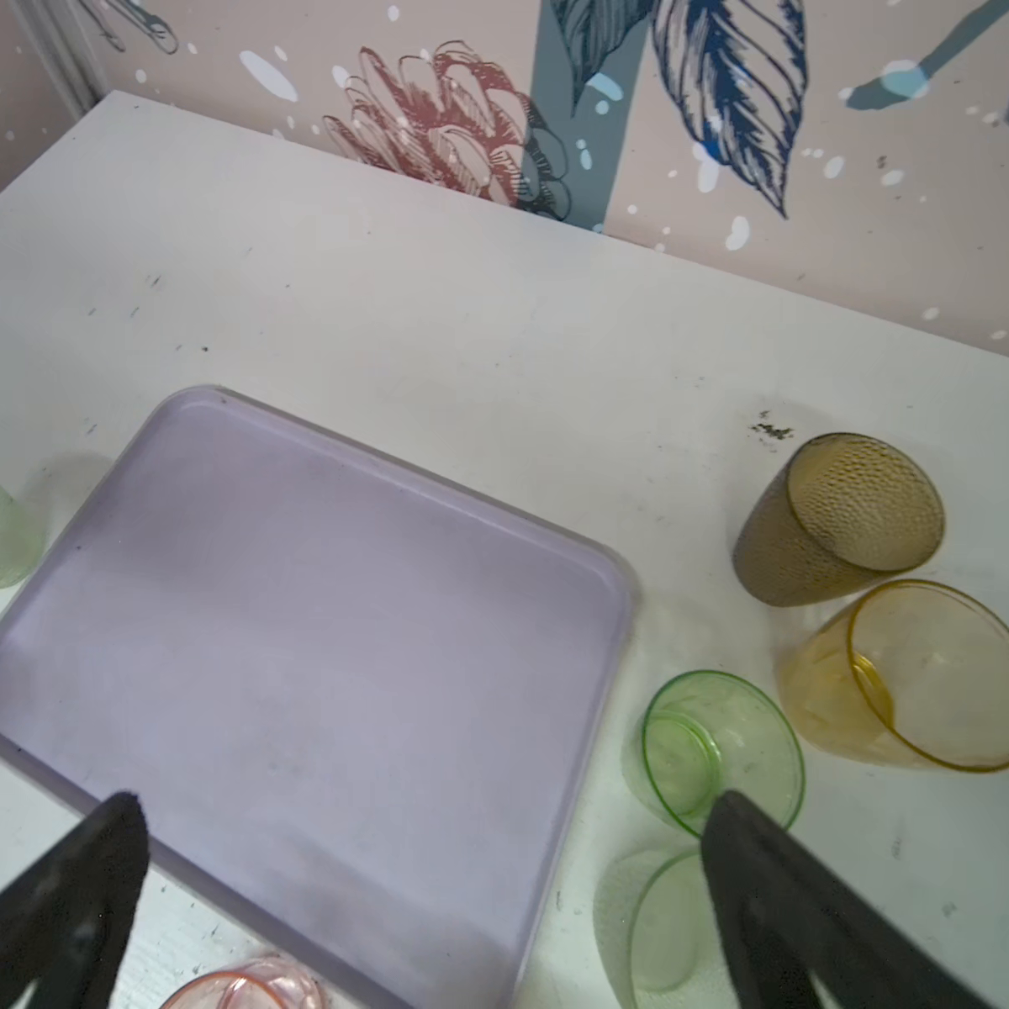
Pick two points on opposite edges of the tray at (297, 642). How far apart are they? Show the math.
True size ~ 38.5 cm
Edges: (27, 583), (570, 812)
Size in pixels = sqrt((570 - 27)**2 + (812 - 583)**2) = 589 px
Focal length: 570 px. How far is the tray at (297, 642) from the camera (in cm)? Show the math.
Distance from the camera = focal length * true size / size in pixels = 570 * 38.5 / 589 = 37.3 cm
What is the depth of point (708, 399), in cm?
44.0
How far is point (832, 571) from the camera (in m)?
0.291
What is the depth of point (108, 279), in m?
0.530
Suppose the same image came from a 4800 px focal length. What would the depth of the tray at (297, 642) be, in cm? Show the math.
Distance from the camera = focal length * true size / size in pixels = 4800 * 38.5 / 589 = 313.8 cm
